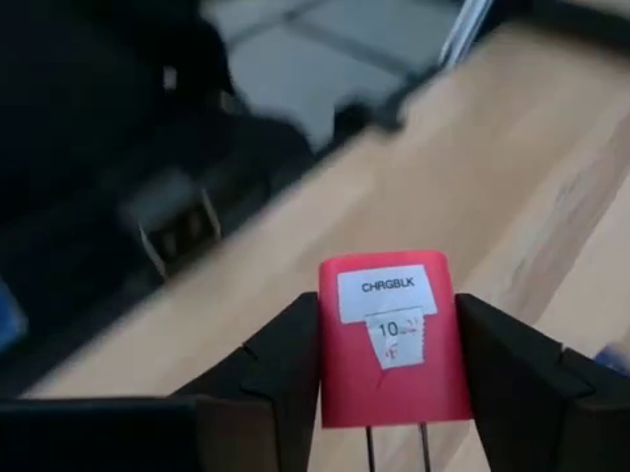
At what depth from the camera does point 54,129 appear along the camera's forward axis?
1.640 feet

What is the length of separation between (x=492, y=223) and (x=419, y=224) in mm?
50

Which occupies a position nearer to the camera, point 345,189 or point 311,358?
point 311,358

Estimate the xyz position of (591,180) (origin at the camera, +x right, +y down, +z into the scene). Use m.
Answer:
(0.206, -0.042, 0.300)

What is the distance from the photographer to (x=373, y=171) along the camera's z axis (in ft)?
1.061

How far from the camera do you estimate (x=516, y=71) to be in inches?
15.67

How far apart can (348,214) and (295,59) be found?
180.4 cm

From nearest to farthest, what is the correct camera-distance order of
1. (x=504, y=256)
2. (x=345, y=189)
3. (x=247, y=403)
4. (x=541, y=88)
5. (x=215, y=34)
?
(x=247, y=403)
(x=504, y=256)
(x=345, y=189)
(x=541, y=88)
(x=215, y=34)

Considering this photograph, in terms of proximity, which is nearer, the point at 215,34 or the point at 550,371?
the point at 550,371

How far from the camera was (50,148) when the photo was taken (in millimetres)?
492

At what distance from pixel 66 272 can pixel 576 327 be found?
405 mm

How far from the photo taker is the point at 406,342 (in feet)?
0.286

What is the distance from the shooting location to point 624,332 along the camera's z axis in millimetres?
224

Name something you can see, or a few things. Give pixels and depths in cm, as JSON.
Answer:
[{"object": "red block", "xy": [390, 344], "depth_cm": 8.7}]

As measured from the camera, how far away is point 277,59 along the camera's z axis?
1.933 m

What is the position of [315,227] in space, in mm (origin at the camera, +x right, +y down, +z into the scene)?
(1, -6, 291)

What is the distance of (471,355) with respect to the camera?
0.287 ft

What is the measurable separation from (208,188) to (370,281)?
0.188 m
